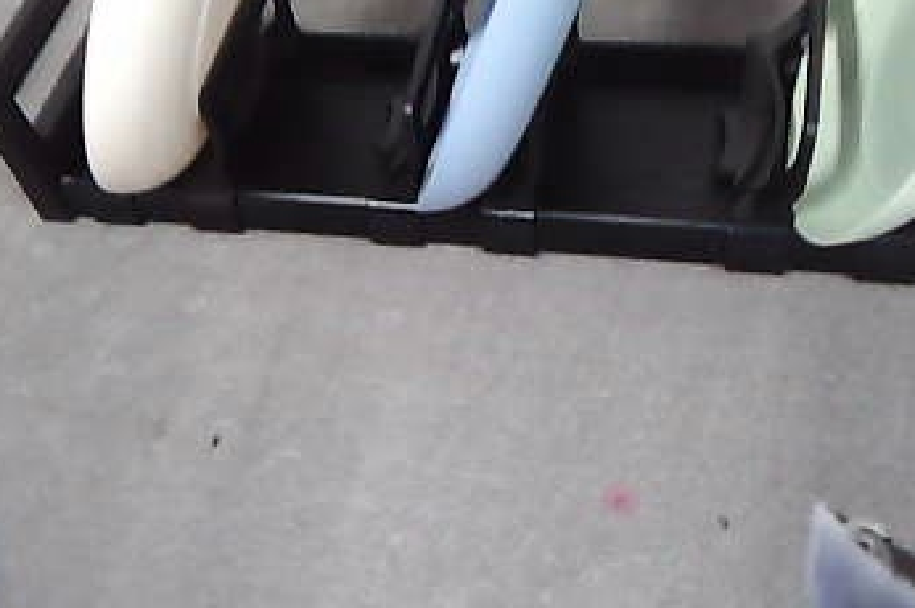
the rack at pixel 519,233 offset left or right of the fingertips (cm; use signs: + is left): -4
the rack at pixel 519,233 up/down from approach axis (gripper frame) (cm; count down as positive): 8
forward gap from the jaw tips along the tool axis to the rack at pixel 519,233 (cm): 35
